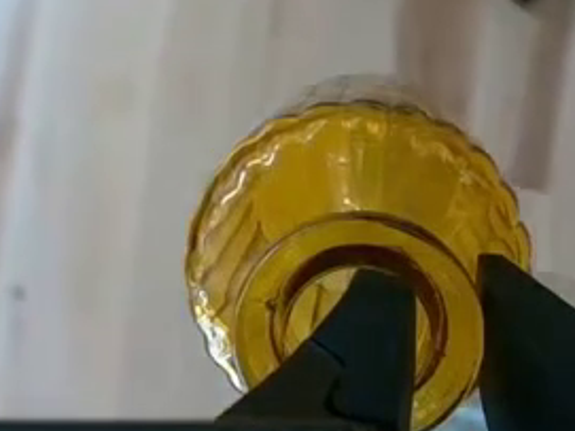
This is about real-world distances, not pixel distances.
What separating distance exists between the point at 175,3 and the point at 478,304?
0.34m

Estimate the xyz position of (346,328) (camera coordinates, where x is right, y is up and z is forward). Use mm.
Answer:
(7, -13, 78)

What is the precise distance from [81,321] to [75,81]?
0.14m

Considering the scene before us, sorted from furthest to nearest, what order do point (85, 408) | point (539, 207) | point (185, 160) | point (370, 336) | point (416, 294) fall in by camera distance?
point (85, 408)
point (185, 160)
point (539, 207)
point (416, 294)
point (370, 336)

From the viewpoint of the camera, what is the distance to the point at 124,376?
1.358 ft

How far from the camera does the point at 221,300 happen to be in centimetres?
11.4

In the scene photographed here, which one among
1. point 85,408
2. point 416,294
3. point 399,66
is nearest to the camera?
point 416,294

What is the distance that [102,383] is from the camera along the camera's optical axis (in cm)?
41.9

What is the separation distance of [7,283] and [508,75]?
315mm

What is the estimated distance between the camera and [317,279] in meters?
0.10

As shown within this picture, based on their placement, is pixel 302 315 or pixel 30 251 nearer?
pixel 302 315

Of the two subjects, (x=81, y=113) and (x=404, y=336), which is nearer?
(x=404, y=336)

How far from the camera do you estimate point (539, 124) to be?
1.063ft

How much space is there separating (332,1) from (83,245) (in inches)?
7.88

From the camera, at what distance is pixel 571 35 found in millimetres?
316

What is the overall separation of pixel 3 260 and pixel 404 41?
27.2 cm

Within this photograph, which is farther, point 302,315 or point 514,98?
point 514,98

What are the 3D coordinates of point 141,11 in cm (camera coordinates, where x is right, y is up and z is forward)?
(-8.2, 11.7, 40.1)

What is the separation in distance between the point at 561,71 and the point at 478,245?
0.818 ft

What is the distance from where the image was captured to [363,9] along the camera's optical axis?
354 millimetres

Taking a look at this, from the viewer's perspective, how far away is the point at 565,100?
31.9 cm

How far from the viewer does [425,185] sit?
105 millimetres

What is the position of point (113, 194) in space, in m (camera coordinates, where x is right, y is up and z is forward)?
(-0.097, 0.013, 0.412)
